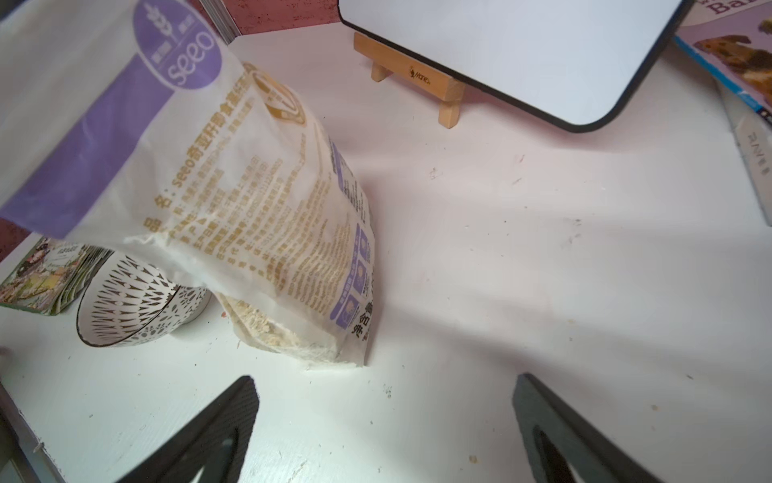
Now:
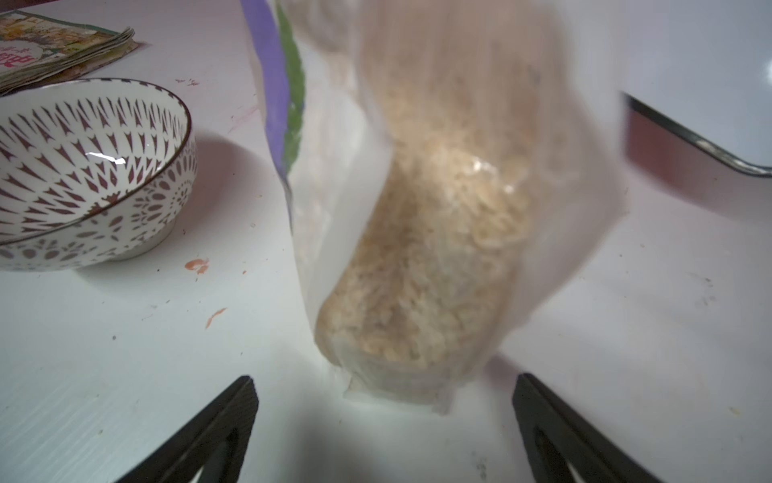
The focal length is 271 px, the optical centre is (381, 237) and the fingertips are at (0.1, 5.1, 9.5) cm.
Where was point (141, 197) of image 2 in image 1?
[182, 292]
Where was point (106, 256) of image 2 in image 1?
[178, 324]
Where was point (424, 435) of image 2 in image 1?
[355, 380]
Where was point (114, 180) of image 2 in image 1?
[169, 280]
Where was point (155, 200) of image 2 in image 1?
[189, 290]
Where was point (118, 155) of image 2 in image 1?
[160, 270]
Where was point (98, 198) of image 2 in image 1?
[169, 290]
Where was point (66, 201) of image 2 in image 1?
[155, 297]
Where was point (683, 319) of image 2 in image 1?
[549, 260]
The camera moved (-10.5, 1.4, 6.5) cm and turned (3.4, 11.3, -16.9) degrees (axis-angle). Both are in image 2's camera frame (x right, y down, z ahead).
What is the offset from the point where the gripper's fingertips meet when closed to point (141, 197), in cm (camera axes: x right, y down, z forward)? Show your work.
In image 1: (182, 292)
Lens distortion: small
Without the rotation = (182, 292) rotated by (-3.4, -11.3, 16.9) degrees = (70, 239)
Disparity in x = 70 − 141 = -71 px
Pixels from centre = 70 − 381 = -311 px
Depth = (focal length × move right − pixels from centre × move ahead) ÷ disparity = (271 × (-10.5) − (-311) × 6.5) ÷ (-71) = (-2845.5 − (-2021.5)) ÷ (-71) = -824 ÷ (-71) = 11.6 cm
Right of the camera = (x − centre x) × depth ÷ focal length = (141 − 381) × 11.6 ÷ 271 = -10.3 cm
Down from the camera = (y − centre y) × depth ÷ focal length = (197 − 237) × 11.6 ÷ 271 = -1.7 cm
From the fingertips = (right, down, depth) − fingertips = (-10.3, -1.7, 11.6) − (0.1, 5.1, 9.5) = (-10.4, -6.8, 2.1) cm
Between the fingers? no
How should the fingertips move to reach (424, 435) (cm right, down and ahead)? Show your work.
In image 1: (355, 380)
Lens distortion: small
Without the rotation = (355, 380) rotated by (-3.4, -11.3, 16.9) degrees = (250, 387)
Disparity in x = 250 − 424 = -174 px
Pixels from centre = 250 − 381 = -131 px
Depth = (focal length × move right − pixels from centre × move ahead) ÷ disparity = (271 × (-10.5) − (-131) × 6.5) ÷ (-174) = (-2845.5 − (-851.5)) ÷ (-174) = -1994 ÷ (-174) = 11.5 cm
Right of the camera ≈ 1.8 cm
Down from the camera ≈ 7.9 cm
From the fingertips = (right, down, depth) − fingertips = (1.8, 7.9, 11.5) − (0.1, 5.1, 9.5) = (1.7, 2.8, 2.0) cm
Between the fingers? no
